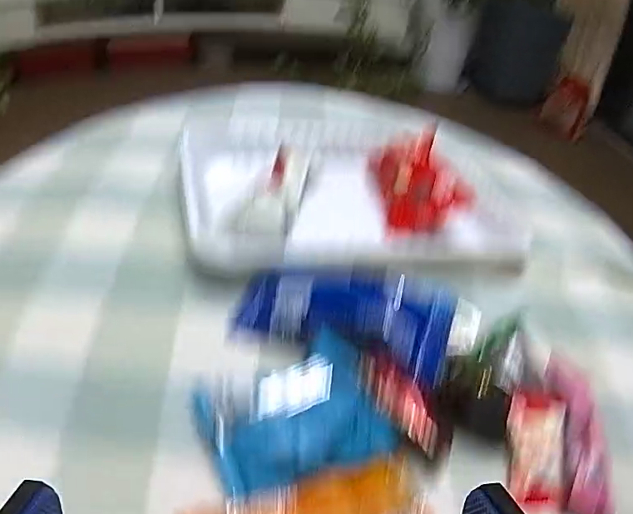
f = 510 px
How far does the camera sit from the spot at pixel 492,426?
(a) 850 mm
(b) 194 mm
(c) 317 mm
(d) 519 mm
c
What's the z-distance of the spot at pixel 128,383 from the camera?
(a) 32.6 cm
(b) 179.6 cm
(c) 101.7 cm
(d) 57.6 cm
a
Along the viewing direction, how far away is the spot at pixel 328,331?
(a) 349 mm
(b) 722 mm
a
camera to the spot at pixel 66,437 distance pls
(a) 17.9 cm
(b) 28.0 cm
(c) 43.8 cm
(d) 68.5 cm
b
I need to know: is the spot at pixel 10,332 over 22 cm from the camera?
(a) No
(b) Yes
b
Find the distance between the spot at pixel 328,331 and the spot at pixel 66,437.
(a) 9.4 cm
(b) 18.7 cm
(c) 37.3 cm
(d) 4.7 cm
b
